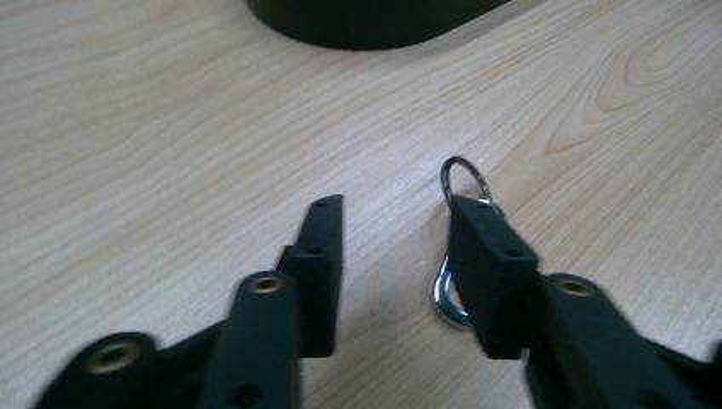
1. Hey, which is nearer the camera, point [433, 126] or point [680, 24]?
point [433, 126]
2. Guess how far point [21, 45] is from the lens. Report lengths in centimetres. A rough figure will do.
20
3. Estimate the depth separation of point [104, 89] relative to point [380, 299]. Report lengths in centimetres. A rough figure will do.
5
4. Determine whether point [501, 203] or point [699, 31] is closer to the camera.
point [501, 203]
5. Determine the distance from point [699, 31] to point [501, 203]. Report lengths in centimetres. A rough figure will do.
19
